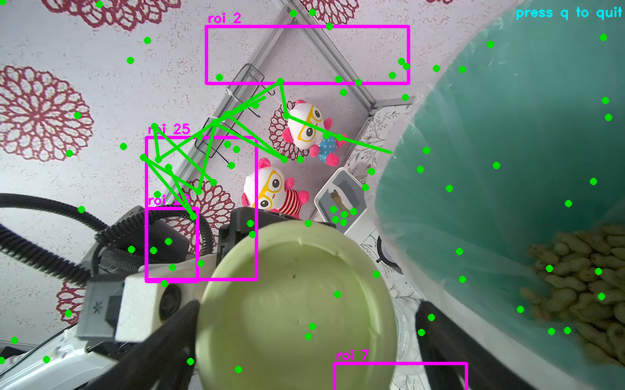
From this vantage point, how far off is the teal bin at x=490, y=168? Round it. Roughly 0.22m.
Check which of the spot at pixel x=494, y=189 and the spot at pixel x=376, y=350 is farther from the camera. The spot at pixel x=494, y=189.
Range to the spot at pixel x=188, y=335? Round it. Roughly 0.08m.
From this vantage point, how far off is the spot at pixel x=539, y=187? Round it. Roughly 0.24m.
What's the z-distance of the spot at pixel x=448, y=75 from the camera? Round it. Roughly 0.19m.
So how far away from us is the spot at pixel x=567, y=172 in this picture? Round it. Roughly 0.22m.
